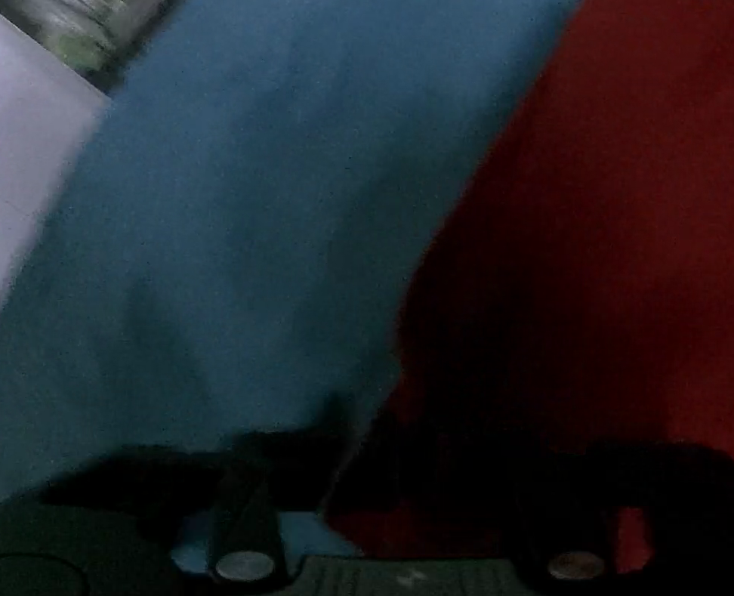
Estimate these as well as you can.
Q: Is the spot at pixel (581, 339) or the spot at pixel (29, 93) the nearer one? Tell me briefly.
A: It looks like the spot at pixel (581, 339) is nearer.
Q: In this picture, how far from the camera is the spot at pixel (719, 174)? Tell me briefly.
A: Roughly 0.132 m from the viewpoint.
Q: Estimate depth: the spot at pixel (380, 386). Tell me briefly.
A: Maybe 0.186 m.
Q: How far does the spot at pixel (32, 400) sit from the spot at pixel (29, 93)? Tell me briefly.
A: They're about 0.958 m apart.
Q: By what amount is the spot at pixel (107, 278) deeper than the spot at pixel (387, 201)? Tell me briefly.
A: Around 0.108 m, I think.
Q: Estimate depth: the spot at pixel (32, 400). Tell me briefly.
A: The spot at pixel (32, 400) sits about 0.335 m away.
